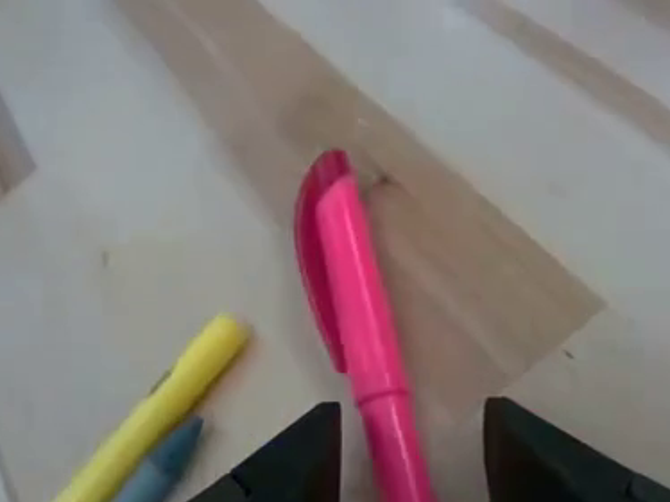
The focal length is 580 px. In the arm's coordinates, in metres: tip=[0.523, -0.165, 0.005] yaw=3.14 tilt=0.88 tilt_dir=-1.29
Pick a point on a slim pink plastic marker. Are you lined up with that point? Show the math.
Slim pink plastic marker: at (364, 375)
Where the gripper would land if lowered straight down: (415, 429)
Offset right in the picture ≈ -0.009 m
Offset up in the picture ≈ 0.010 m
Picture right, in the arm's axes = (cos(yaw), sin(yaw)) = (cos(3.14), sin(3.14)) = (-1.000, 0.002)
Picture up, in the arm's axes = (-sin(yaw), cos(yaw)) = (-0.002, -1.000)
Move = offset right · picture right + offset up · picture up = -0.009 · (-1.000, 0.002) + 0.010 · (-0.002, -1.000) = (0.009, -0.010) m
Target = tip + move = (0.523, -0.165) + (0.009, -0.010) = (0.532, -0.175) m
Length of the move = √(0.009² + (-0.010)²) = 0.013 m
Lined up (within 0.02 m)? 0.013 < 0.02, so yes
